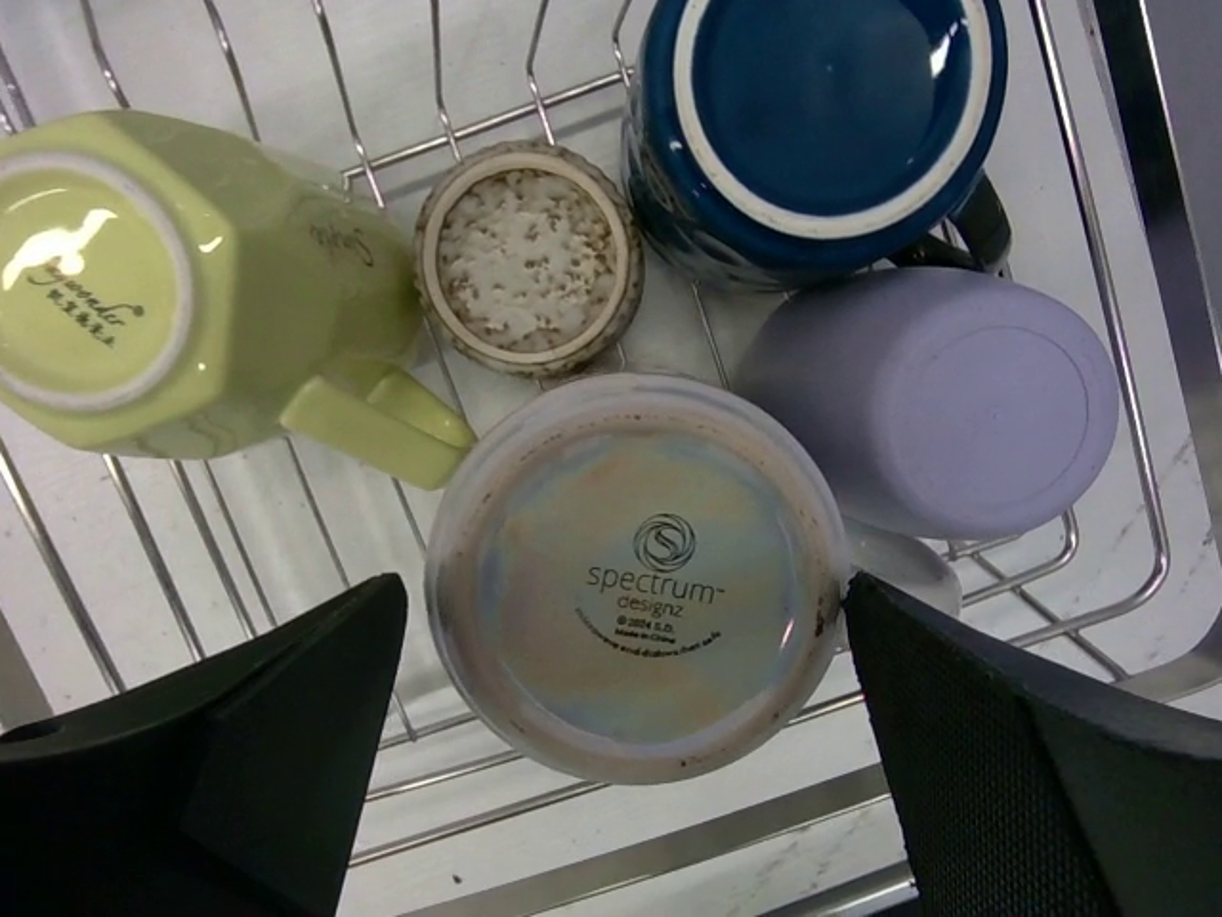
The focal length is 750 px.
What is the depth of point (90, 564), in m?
0.290
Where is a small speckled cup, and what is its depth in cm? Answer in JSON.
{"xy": [529, 255], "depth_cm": 21.2}
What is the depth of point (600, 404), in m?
0.141
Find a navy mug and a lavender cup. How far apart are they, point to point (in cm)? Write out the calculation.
Navy mug: pixel (821, 115), depth ≈ 16.2 cm
Lavender cup: pixel (936, 402), depth ≈ 15.2 cm
Gap across the image ≈ 6.6 cm
Depth gap = 16.2 - 15.2 = 1.0 cm
Total distance = √(gap across the image² + depth gap²) = √(6.6² + 1.0²) = 6.7 cm
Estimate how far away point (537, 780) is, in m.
0.308
